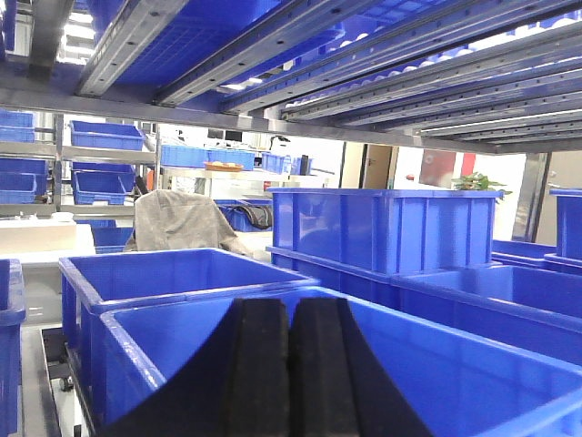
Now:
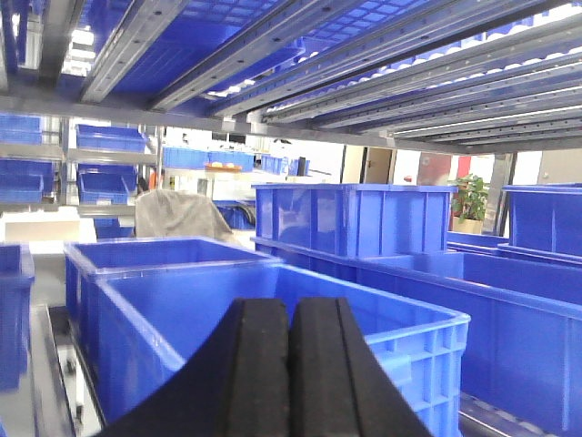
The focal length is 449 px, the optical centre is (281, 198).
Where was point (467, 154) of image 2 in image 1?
[492, 153]
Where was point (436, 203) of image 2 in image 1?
[480, 210]
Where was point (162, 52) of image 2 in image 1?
[178, 33]
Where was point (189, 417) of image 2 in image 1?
on the gripper
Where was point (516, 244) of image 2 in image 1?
[567, 255]
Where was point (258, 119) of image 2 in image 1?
[276, 115]
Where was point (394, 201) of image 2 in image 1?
[437, 209]
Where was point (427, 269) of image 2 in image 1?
[476, 288]
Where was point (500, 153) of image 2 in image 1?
[533, 152]
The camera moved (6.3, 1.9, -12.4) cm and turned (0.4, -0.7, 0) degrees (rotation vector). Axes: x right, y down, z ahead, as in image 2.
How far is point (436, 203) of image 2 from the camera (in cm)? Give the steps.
Same point in image 1: (480, 210)
Lens distortion: small
Corrected for the turn = (480, 210) rotated by (-0.4, 0.7, 0) degrees = (487, 213)
Parallax in x = 487 - 436 = 51 px
Pixels from centre = 487 - 281 = 206 px
Depth = (focal length * move right - pixels from centre * move ahead) / parallax = (449 * 6.3 - 206 * (-12.4)) / 51 = (2828.7 - (-2554.4)) / 51 = 5383.1 / 51 = 105.6 cm
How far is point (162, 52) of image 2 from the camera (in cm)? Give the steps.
Same point in image 1: (178, 33)
Lens distortion: small
Corrected for the turn = (178, 33) rotated by (-0.4, 0.7, 0) degrees = (184, 37)
Parallax in x = 184 - 162 = 22 px
Pixels from centre = 184 - 281 = -97 px
Depth = (focal length * move right - pixels from centre * move ahead) / parallax = (449 * 6.3 - (-97) * (-12.4)) / 22 = (2828.7 - 1202.8) / 22 = 1625.9 / 22 = 73.9 cm
